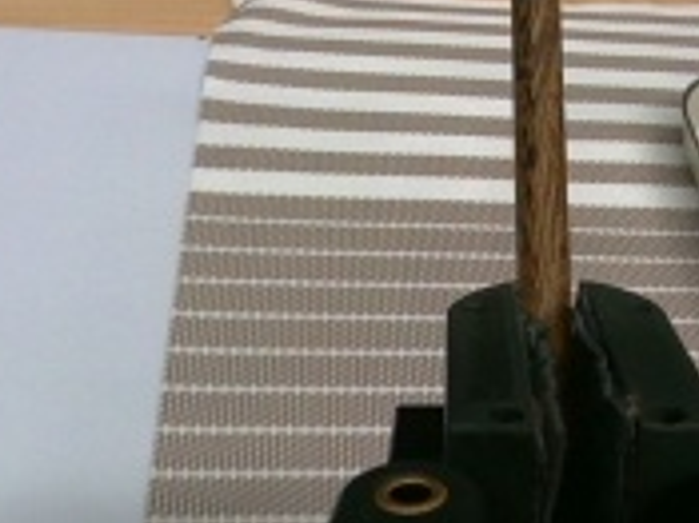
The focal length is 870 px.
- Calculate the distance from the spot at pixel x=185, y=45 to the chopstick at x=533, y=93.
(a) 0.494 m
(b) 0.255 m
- b
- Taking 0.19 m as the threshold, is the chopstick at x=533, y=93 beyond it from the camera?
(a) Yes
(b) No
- b
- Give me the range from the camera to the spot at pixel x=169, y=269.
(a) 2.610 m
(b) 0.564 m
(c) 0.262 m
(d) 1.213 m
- c
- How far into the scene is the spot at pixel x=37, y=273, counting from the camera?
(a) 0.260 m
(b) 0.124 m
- a
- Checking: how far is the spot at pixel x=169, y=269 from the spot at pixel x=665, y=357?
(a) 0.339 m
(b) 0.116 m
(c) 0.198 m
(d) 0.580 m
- c
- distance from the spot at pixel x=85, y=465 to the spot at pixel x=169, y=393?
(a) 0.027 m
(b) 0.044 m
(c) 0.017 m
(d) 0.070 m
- a
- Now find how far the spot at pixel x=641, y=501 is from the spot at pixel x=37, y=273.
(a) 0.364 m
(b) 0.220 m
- b
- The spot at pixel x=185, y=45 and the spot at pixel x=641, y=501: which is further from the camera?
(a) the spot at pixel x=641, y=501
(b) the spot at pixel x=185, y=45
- b
